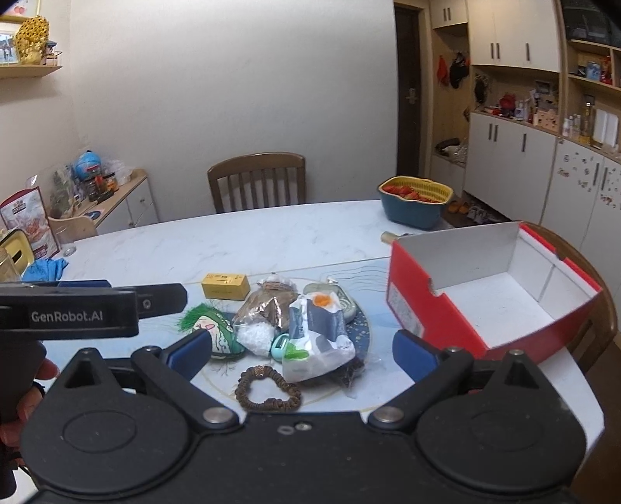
- need distance the yellow box @ (218,286) to the brown scrunchie @ (270,404)
- 22.2 centimetres
- Does the yellow box @ (218,286) measure less than 8 centimetres from side to side?
- yes
- Which one is more distant from the lens: the yellow box @ (218,286) or the brown scrunchie @ (270,404)?
- the yellow box
